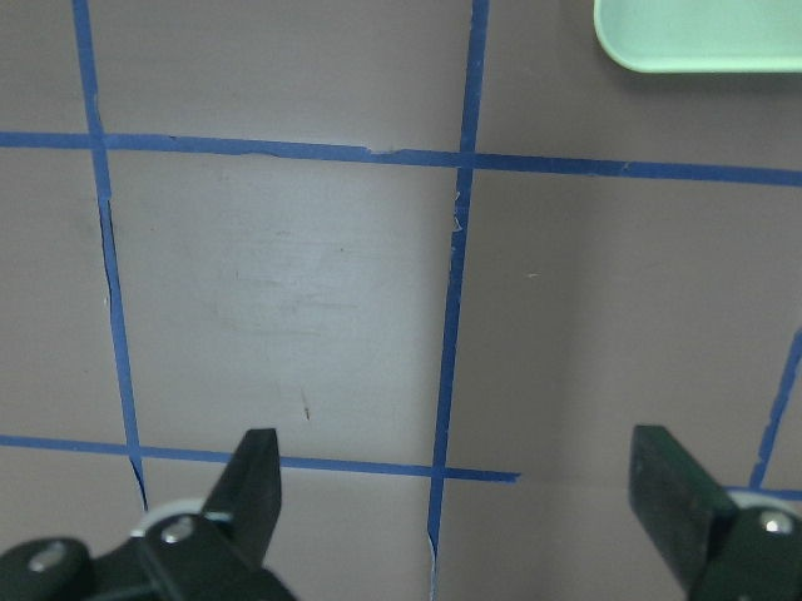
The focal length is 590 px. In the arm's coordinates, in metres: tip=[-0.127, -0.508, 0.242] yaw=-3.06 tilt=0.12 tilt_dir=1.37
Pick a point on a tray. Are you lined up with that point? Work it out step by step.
Tray: pixel (703, 31)
Where the gripper would land: (448, 242)
Offset right in the image ≈ 0.149 m
Offset up in the image ≈ 0.124 m
Image right, in the arm's axes = (cos(yaw), sin(yaw)) = (cos(-3.06), sin(-3.06)) = (-0.997, -0.082)
Image up, in the arm's axes = (-sin(yaw), cos(yaw)) = (0.082, -0.997)
Move = offset right × image right + offset up × image up = 0.149 × (-0.997, -0.082) + 0.124 × (0.082, -0.997) = (-0.138, -0.136) m
Goal = tip + move = (-0.127, -0.508) + (-0.138, -0.136) = (-0.265, -0.644) m
Length of the move = √((-0.138)² + (-0.136)²) = 0.194 m
Lined up (within 0.02 m)? 0.194 ≥ 0.02, so no
